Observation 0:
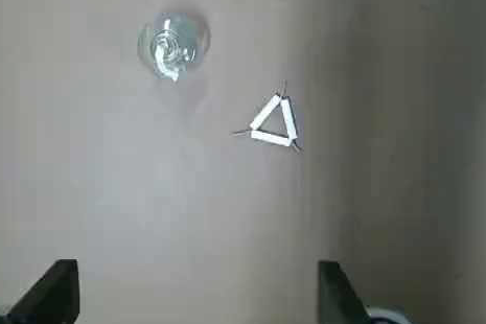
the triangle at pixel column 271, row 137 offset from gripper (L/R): Right: 3 inches
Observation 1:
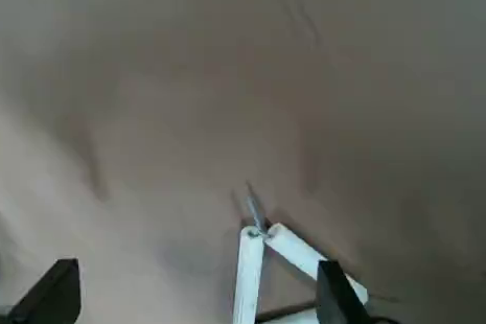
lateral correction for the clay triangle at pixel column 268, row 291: Right
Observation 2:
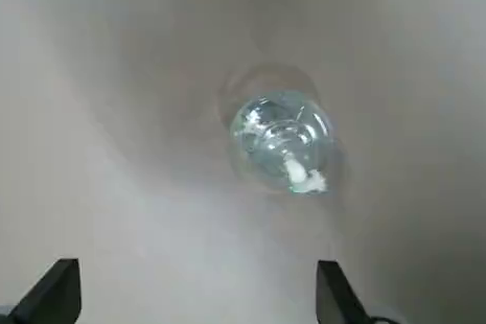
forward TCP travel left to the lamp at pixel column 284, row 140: 7 inches
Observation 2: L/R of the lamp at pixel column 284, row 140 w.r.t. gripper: Right
